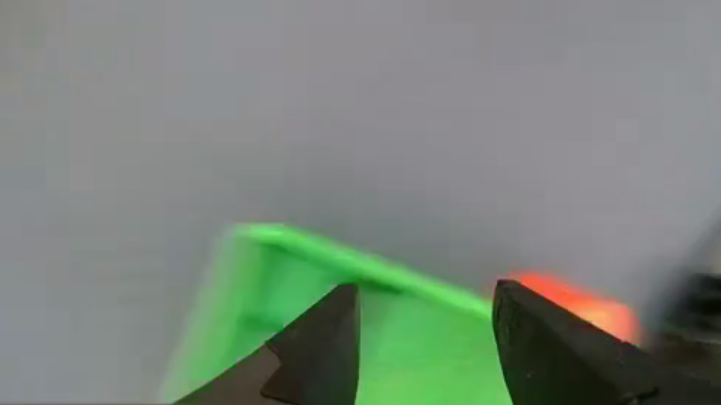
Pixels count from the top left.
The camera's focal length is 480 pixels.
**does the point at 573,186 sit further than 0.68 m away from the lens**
No

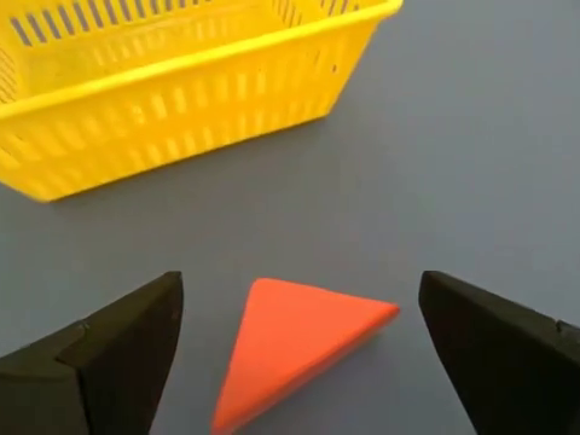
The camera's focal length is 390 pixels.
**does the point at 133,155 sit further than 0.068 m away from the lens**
Yes

